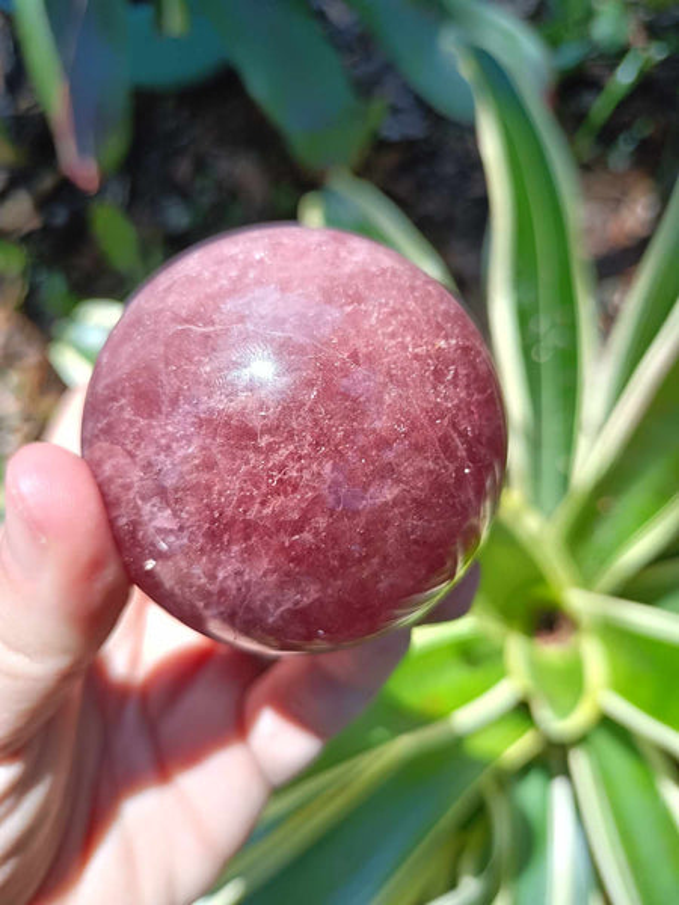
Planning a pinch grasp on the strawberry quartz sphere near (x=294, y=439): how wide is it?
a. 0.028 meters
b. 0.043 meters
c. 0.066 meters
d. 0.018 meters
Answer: c
